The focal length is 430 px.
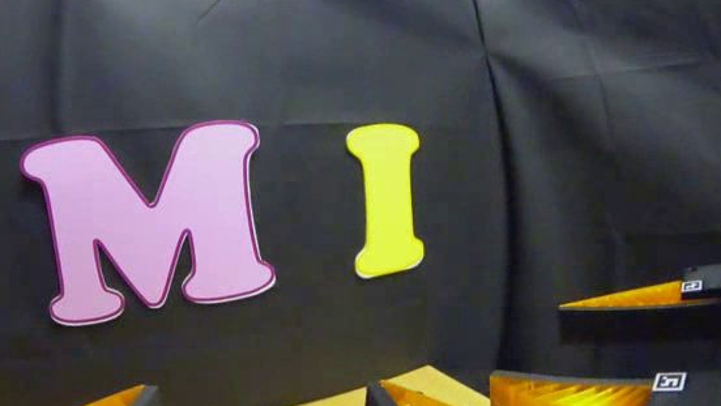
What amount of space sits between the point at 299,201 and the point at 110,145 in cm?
34.1

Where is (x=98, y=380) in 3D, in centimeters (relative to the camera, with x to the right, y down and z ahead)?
(-43.3, 35.8, 56.9)

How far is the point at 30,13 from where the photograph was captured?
46.4cm

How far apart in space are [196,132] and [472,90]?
653mm

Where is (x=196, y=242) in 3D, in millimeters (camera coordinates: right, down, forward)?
(-262, 73, 645)

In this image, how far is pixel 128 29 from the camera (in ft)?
1.843

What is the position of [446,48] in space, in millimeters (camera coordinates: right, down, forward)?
(215, -402, 921)

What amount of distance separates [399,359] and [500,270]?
0.353 meters

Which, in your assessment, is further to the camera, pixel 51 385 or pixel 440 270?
pixel 440 270

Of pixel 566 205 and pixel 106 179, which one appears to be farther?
pixel 566 205

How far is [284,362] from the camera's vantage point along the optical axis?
739 mm

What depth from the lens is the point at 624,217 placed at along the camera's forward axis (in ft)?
2.660

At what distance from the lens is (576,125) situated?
872mm

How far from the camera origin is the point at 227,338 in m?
0.688

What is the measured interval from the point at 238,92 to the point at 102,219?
13.03 inches

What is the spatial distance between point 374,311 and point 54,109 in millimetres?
721

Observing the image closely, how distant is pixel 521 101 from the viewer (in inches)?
37.68

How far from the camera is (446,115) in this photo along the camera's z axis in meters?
0.921

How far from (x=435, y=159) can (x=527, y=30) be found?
45.4cm

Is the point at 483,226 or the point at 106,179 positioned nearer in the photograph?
the point at 106,179

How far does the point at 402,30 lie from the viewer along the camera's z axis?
2.805 feet
